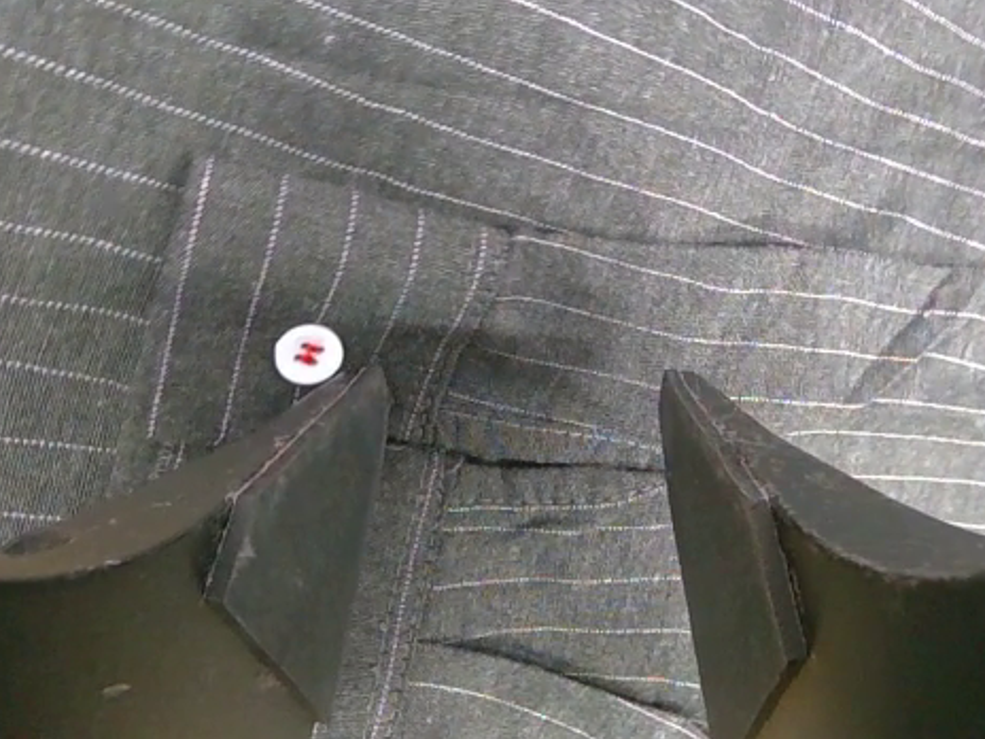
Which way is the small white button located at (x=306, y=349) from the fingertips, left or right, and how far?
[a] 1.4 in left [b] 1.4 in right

[a]

